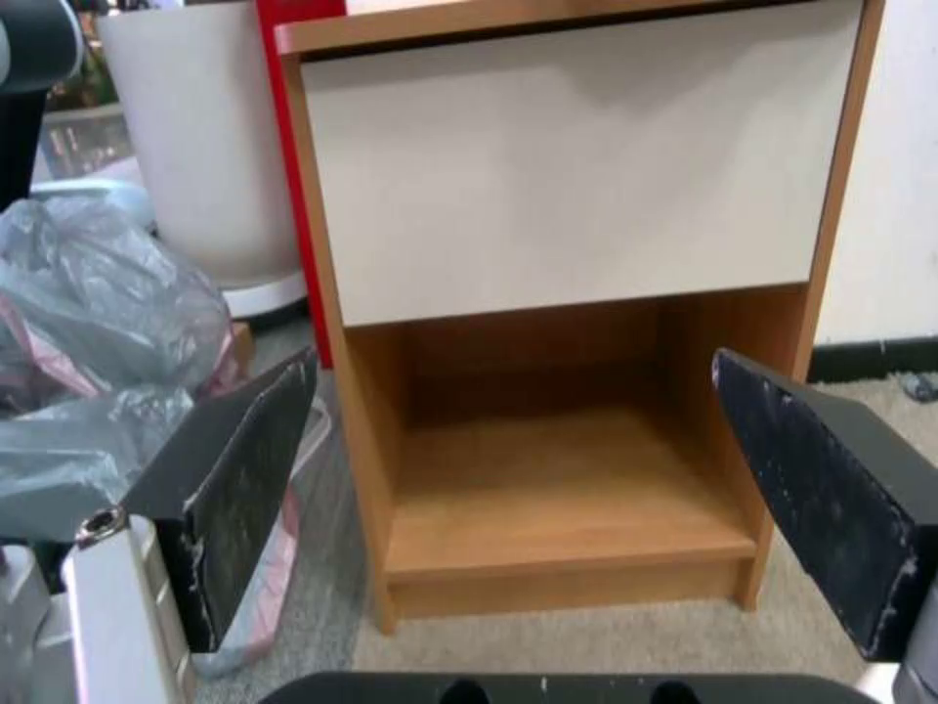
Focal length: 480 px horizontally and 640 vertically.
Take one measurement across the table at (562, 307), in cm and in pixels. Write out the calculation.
True size: about 38.2 cm
Opposite edges: (324, 322), (821, 292)
Apparent size = sqrt((821 - 324)^2 + (322 - 292)^2) = 498 px
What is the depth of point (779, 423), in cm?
9.6
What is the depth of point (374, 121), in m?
0.317
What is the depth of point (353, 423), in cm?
40.7
